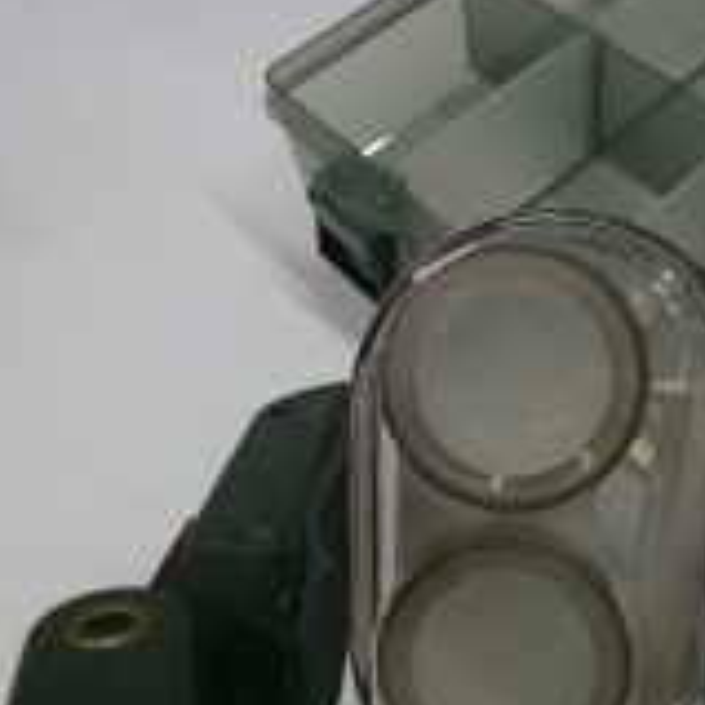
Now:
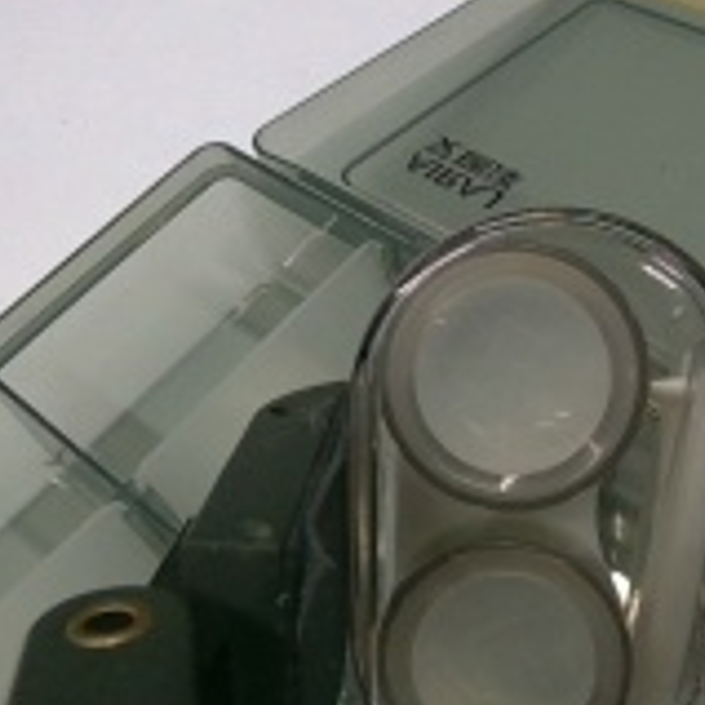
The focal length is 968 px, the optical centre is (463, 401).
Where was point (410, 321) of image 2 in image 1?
moved
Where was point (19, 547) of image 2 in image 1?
[444, 118]
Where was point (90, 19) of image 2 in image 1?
out of view
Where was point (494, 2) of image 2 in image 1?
out of view
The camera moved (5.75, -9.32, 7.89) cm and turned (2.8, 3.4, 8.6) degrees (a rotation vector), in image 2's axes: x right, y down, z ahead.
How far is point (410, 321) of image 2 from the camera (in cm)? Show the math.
In image 1: it moved, so can't triangulate
Depth ≈ 8.8 cm
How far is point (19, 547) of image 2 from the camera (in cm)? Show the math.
In image 1: (444, 118)
Lens distortion: small
Corrected for the turn = (444, 118) rotated by (-2.8, -3.4, -8.6) degrees = (349, 178)
Parallax in y = 178 - 547 = -369 px
Pixels from centre = 178 - 401 = -223 px
Depth = (focal length * move down - pixels from centre * move ahead) / parallax = (968 * (-9.32) - (-223) * 7.89) / (-369) = (-9021.76 - (-1759.47)) / (-369) = -7262.29 / (-369) = 19.7 cm
